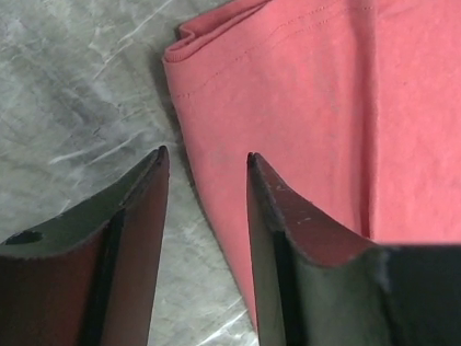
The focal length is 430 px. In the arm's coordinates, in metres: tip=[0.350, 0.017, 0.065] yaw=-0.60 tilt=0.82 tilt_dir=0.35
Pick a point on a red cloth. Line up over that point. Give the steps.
Red cloth: at (402, 82)
Going straight down, the gripper lands at: (148, 124)
Gap right in the image ≈ 0.169 m
Gap up in the image ≈ 0.006 m
Image right, in the arm's axes = (cos(yaw), sin(yaw)) = (cos(-0.60), sin(-0.60)) = (0.825, -0.565)
Image up, in the arm's axes = (-sin(yaw), cos(yaw)) = (0.565, 0.825)
Move = gap right · image right + gap up · image up = 0.169 · (0.825, -0.565) + 0.006 · (0.565, 0.825) = (0.143, -0.091) m
New position = tip + move = (0.350, 0.017) + (0.143, -0.091) = (0.493, -0.074) m
Length of the move = √(0.143² + (-0.091)²) = 0.169 m
Lined up already (within 0.02 m)? 0.169 ≥ 0.02, so no
